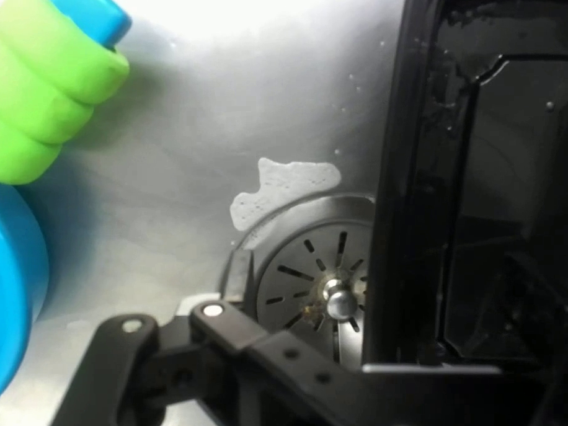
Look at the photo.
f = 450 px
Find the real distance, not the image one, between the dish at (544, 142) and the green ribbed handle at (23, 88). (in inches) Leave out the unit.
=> 7.3
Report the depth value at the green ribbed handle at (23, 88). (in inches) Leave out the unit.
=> 4.9
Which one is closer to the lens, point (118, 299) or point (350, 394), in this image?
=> point (350, 394)
